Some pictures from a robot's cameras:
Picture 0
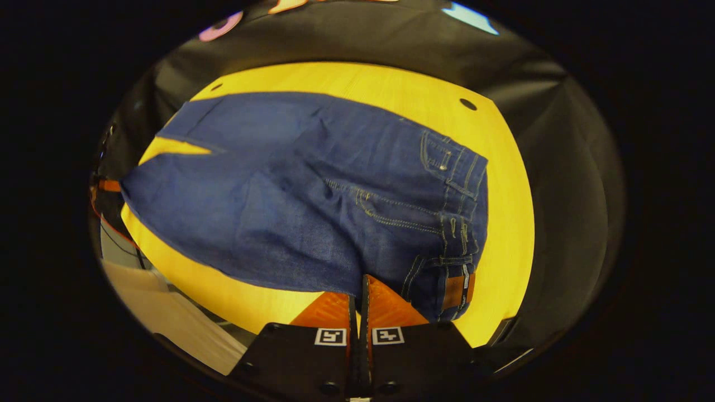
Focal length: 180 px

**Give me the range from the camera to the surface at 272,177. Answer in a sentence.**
The estimated depth of the surface at 272,177 from the camera is 211 millimeters.

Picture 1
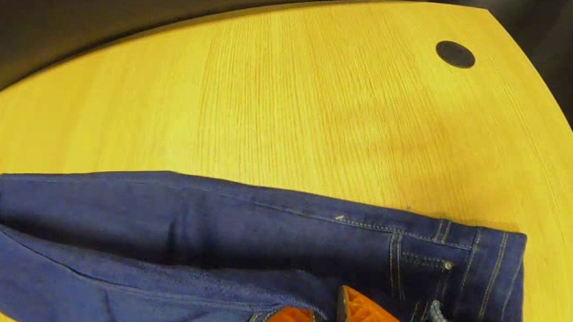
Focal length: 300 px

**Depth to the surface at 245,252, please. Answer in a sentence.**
The range from the camera to the surface at 245,252 is 205 millimeters.

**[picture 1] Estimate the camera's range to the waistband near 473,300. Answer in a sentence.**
Seen from the camera, the waistband near 473,300 lies at a depth of 159 millimeters.

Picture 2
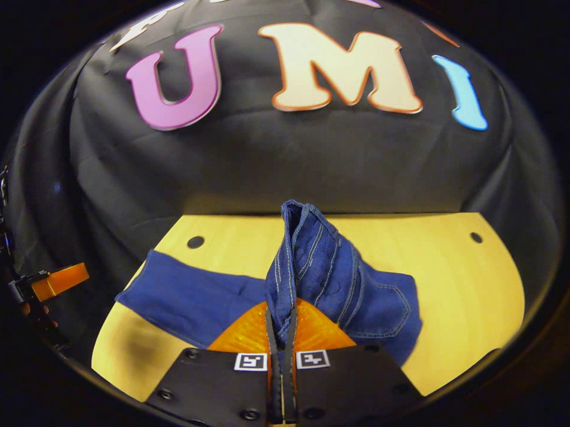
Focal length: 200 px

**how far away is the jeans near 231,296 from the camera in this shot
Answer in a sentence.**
Seen from the camera, the jeans near 231,296 lie at a depth of 217 millimeters.

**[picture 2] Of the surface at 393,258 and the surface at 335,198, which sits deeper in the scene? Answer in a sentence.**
Comparing the surface at 335,198 and the surface at 393,258, the more distant object is the surface at 335,198.

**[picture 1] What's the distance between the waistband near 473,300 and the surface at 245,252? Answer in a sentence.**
The actual distance between the waistband near 473,300 and the surface at 245,252 is close to 177 millimeters.

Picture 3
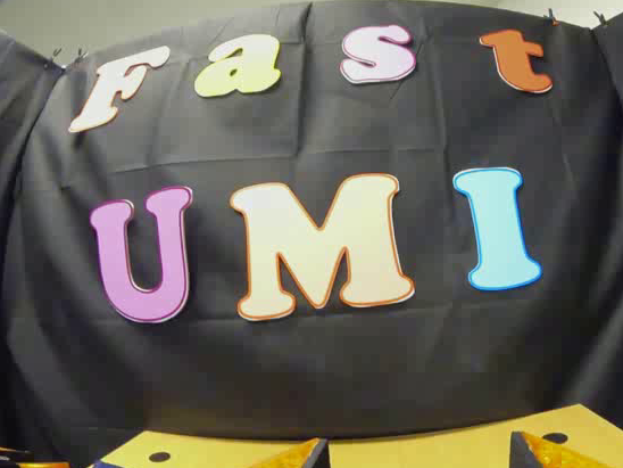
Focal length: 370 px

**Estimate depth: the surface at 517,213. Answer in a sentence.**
Along the camera's viewing axis, the surface at 517,213 is 673 millimeters out.

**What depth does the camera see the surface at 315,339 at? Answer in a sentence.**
The surface at 315,339 appears at a camera distance of 673 millimeters.

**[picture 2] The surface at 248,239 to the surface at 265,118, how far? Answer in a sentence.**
Measured point to point, the surface at 248,239 and the surface at 265,118 are 230 millimeters apart.

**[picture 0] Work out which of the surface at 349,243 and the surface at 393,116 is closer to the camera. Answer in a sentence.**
The surface at 349,243 and the surface at 393,116 differ in depth, and the closer of them is the surface at 349,243.

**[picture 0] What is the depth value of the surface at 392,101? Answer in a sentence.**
The distance from the camera to the surface at 392,101 is 300 millimeters.

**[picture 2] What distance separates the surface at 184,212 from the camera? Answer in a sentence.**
The distance between the lens and the surface at 184,212 is 423 millimeters.

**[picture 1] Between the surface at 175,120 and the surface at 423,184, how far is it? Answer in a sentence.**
A straight line from the surface at 423,184 to the surface at 175,120 would be 241 millimeters long.

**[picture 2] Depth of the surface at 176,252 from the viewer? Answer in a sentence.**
The camera sees the surface at 176,252 at a depth of 306 millimeters.

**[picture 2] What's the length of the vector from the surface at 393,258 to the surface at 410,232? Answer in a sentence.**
The estimated distance from the surface at 410,232 to the surface at 393,258 is 93 millimeters.

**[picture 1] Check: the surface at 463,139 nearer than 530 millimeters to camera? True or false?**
True.

